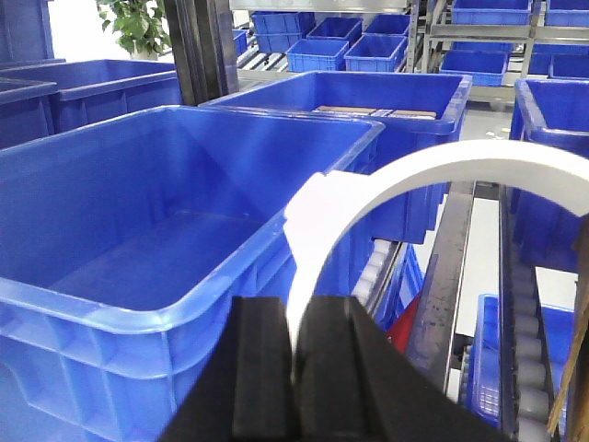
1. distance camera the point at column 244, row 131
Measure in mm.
About 602 mm.
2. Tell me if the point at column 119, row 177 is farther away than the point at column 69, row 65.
No.
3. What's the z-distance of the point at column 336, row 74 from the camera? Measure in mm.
About 1012 mm.
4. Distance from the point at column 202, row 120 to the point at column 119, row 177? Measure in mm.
About 133 mm.
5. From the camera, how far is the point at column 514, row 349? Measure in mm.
About 434 mm.
